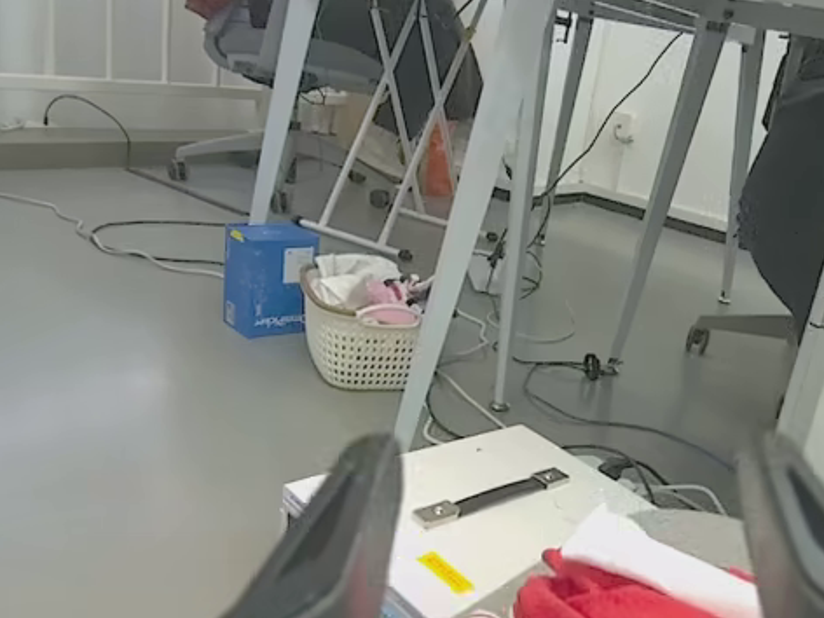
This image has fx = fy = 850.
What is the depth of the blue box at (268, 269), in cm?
160.0
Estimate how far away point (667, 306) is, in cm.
227.9
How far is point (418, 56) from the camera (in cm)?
231.9
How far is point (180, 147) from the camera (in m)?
2.704
